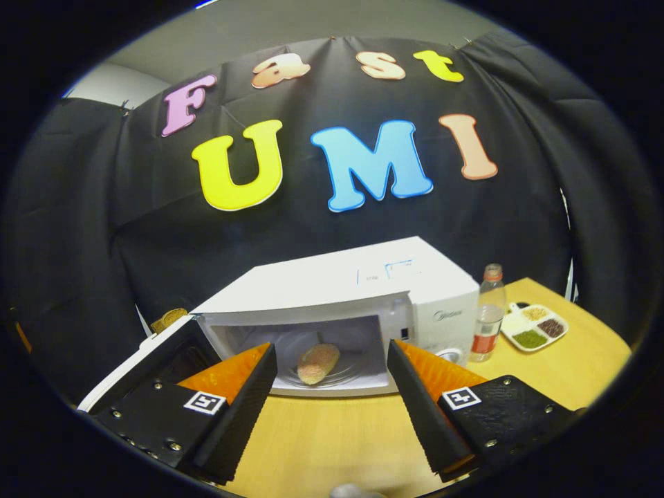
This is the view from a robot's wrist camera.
The range from the camera to point (514, 294) is 48.6 cm.
The 3D distance between point (463, 292) and point (190, 278) comes to 79.1 cm.
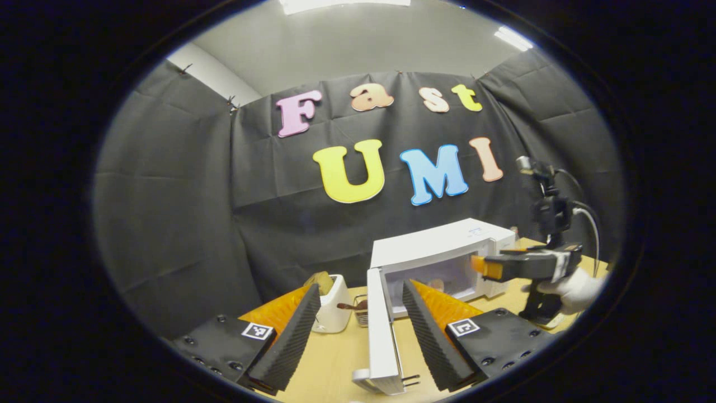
The range from the camera to point (448, 193) is 87.5 cm.
The 3D distance between point (260, 225) and point (451, 122) comes to 128.0 cm.
